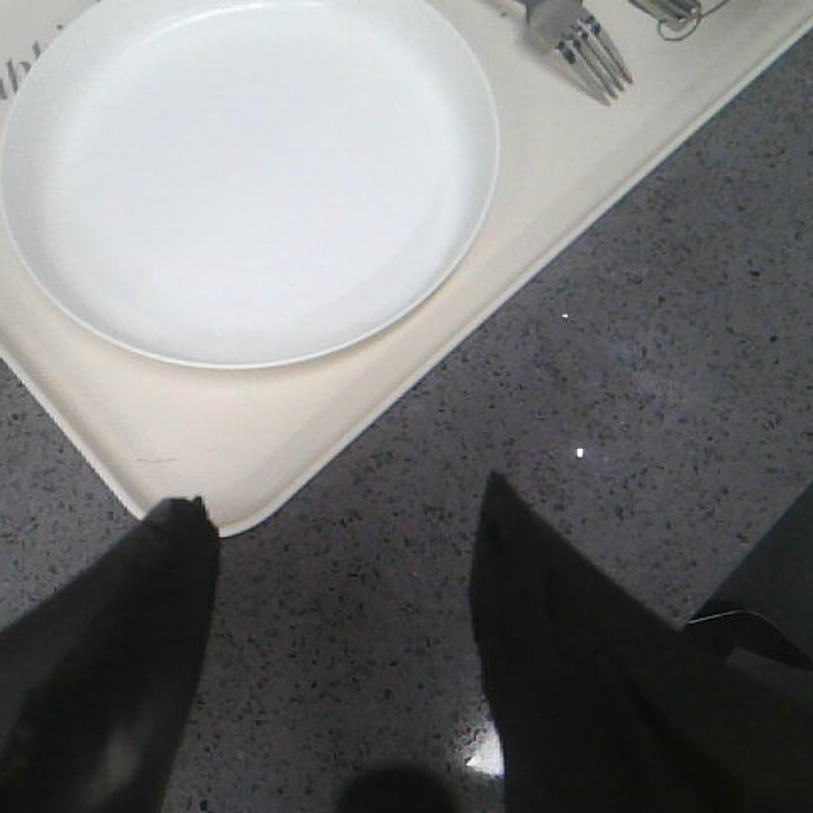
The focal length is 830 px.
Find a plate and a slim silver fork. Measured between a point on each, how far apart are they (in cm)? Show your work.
Plate: pixel (248, 182), depth: about 32.2 cm
Slim silver fork: pixel (568, 29), depth: about 32.7 cm
Offset in the image plane: about 13.9 cm
Depth offset = 32.7 - 32.2 = 0.5 cm
Straight-line distance = sqrt(offset in the image plane^2 + depth offset^2) = sqrt(13.9^2 + 0.5^2) = 13.9 cm
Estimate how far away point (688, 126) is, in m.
0.32
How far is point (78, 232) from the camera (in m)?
0.32
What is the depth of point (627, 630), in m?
0.08
